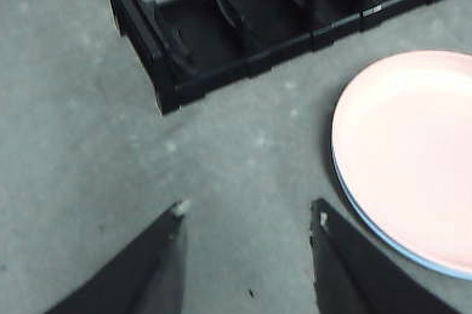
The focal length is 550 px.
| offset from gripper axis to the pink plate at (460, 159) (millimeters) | 174 right and 147 down |
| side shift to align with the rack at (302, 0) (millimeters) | 48 right |
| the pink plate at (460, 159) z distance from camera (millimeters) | 461 |
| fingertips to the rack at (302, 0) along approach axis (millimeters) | 408 |
